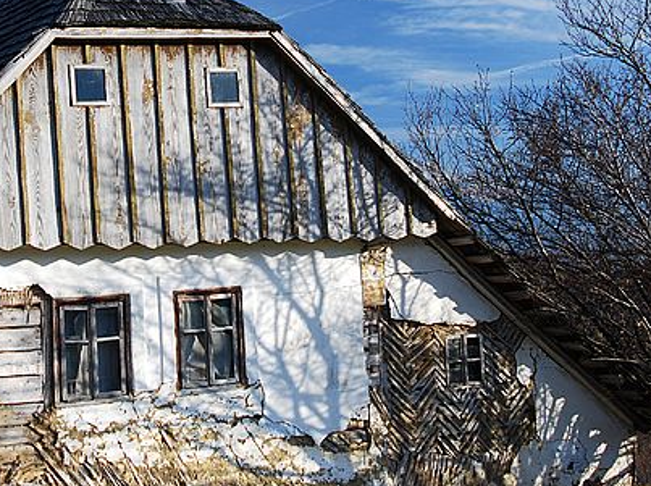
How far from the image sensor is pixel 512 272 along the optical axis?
15722 millimetres

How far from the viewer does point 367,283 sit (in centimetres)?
1508

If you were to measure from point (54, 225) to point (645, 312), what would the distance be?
8267mm

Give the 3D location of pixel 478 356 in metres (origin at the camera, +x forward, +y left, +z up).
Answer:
(15.97, -2.16, -1.59)

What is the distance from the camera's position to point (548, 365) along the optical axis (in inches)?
649

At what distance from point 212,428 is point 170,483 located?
33.0 inches

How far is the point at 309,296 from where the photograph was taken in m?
14.7

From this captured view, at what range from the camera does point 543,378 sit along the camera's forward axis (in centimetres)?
1645

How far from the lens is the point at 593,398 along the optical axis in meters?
16.9

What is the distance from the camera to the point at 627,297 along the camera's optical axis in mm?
15569

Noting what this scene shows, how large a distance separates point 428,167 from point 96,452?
32.1ft

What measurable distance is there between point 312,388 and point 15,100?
5.26 m

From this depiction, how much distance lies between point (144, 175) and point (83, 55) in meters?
1.62

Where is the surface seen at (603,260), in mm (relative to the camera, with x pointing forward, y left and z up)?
(15888, -3893, -242)

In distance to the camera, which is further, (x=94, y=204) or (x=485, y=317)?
(x=485, y=317)

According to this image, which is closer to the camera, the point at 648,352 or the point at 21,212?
the point at 21,212

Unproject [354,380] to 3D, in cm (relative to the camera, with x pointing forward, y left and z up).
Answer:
(1488, -38, -181)

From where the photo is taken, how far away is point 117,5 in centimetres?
1376

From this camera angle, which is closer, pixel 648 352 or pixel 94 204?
pixel 94 204

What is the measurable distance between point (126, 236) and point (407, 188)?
407 centimetres

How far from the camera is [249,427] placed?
14076 mm
